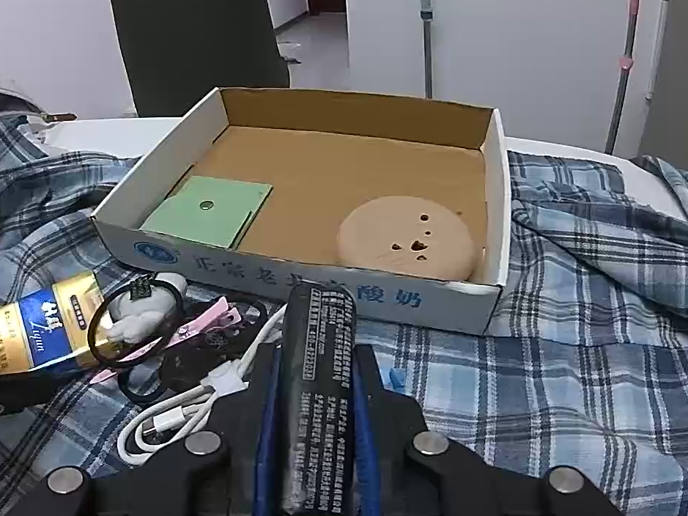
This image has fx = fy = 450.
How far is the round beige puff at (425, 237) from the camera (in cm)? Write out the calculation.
Actual span: about 7.9 cm
Edge pixels: (340, 225), (474, 245)
Span in pixels = sqrt((474 - 340)^2 + (245 - 225)^2) = 135 px
Distance = focal length * actual span / span in pixels = 450 * 7.9 / 135 = 26.3 cm
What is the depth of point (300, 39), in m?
3.232
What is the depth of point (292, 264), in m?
0.220
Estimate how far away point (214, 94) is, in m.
0.371
